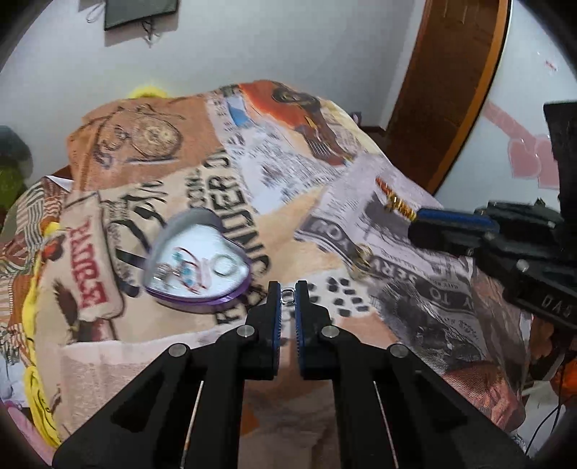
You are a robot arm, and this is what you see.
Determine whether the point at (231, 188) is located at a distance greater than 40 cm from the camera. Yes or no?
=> No.
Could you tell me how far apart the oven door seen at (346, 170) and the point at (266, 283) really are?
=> The camera can't see the oven door from here.
